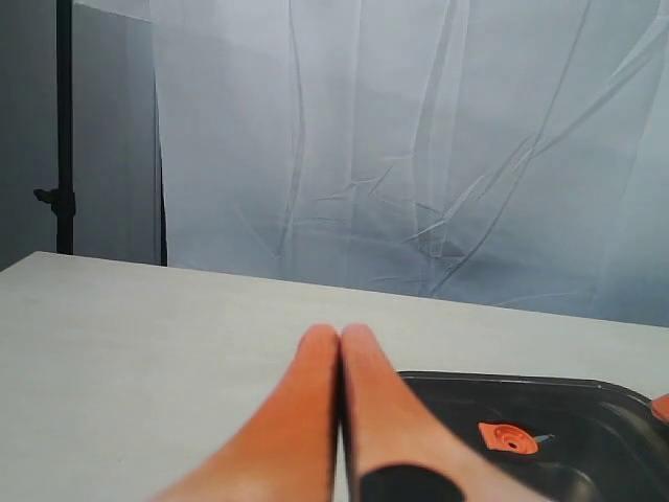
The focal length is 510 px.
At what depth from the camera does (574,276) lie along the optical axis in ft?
2.53

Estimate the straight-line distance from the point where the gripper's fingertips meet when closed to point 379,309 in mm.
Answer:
574

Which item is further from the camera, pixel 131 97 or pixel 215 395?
pixel 131 97

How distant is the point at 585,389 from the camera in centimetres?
40.9

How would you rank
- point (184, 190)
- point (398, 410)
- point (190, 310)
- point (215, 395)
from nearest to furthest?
point (398, 410) < point (215, 395) < point (190, 310) < point (184, 190)

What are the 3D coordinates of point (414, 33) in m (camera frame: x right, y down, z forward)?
(0.105, -0.251, 0.669)

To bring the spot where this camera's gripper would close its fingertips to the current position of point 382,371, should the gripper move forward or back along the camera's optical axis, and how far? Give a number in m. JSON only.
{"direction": "back", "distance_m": 0.027}

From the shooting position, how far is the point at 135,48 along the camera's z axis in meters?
0.70

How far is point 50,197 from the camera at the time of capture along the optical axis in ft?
2.42

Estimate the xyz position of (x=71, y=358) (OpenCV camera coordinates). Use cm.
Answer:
(-25.5, 12.7, 50.7)

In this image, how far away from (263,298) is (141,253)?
0.836 feet

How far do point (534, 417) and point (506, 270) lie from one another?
0.39 metres

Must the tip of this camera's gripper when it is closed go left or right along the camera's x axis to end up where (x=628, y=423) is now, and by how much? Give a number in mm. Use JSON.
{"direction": "right", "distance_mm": 222}

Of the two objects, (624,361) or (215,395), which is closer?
(215,395)

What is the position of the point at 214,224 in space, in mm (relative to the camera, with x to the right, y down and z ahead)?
(-181, -5, 784)

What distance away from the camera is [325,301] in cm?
68.6

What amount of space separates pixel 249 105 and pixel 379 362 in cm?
66.3

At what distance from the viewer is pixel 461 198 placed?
2.444 feet

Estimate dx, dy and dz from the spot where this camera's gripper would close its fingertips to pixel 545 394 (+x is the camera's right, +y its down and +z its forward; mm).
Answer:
(167, 101, 294)

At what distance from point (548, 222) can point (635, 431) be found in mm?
401

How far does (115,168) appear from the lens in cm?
76.7

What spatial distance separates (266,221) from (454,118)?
1.017 feet

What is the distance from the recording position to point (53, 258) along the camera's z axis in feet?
2.34

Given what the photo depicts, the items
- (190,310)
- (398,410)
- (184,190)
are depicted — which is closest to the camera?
(398,410)

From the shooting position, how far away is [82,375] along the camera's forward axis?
483 millimetres

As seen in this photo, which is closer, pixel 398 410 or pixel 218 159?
pixel 398 410

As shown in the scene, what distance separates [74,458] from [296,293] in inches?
13.84
